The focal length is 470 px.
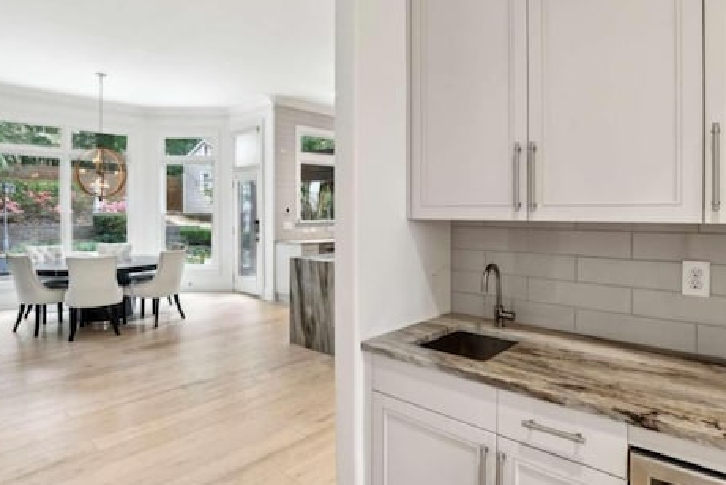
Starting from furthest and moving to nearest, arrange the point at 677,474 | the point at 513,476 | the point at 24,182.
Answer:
the point at 24,182, the point at 513,476, the point at 677,474

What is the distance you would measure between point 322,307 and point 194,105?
460 cm

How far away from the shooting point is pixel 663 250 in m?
1.64

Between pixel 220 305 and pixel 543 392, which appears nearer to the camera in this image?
pixel 543 392

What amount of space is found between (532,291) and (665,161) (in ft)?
2.60

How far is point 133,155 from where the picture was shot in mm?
7634

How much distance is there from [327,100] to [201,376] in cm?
462

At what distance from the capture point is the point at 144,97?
6857 millimetres

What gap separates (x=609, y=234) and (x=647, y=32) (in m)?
0.73

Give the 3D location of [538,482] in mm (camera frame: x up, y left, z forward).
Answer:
(-681, -504, 1362)

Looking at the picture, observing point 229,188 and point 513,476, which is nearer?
point 513,476

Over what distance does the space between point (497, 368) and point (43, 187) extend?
7.41 metres

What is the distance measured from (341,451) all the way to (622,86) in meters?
1.62

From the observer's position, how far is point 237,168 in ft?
25.1

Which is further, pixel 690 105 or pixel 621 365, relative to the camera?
pixel 621 365

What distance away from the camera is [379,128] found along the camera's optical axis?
1822mm

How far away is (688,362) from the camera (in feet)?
4.99

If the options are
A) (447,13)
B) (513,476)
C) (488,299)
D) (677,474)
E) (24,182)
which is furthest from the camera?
(24,182)

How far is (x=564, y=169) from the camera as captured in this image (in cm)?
153

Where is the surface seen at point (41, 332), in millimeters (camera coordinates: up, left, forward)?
(-975, 3515, 5400)

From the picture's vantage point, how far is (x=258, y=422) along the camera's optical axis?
312 centimetres

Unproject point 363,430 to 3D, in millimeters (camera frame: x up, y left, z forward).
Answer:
(-709, -7, 1832)

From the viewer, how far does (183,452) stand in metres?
2.78
